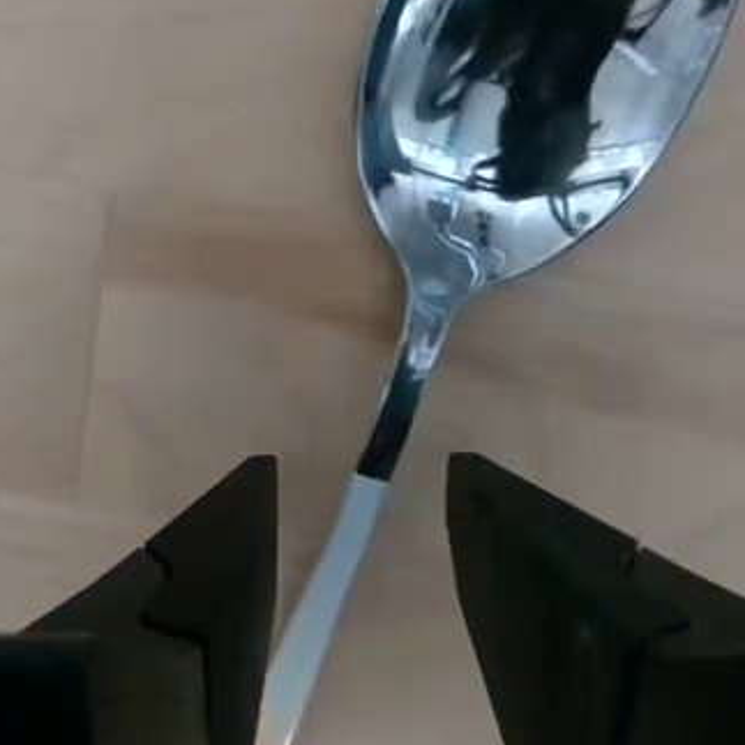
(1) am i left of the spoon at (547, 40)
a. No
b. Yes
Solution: b
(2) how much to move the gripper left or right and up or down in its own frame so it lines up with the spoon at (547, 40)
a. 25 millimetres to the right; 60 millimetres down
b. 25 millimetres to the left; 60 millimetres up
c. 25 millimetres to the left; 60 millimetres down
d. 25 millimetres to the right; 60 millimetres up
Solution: d
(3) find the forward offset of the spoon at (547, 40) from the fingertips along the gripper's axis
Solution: 16 millimetres.
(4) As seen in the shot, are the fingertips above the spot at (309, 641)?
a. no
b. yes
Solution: b
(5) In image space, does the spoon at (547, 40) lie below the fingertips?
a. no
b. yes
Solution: a
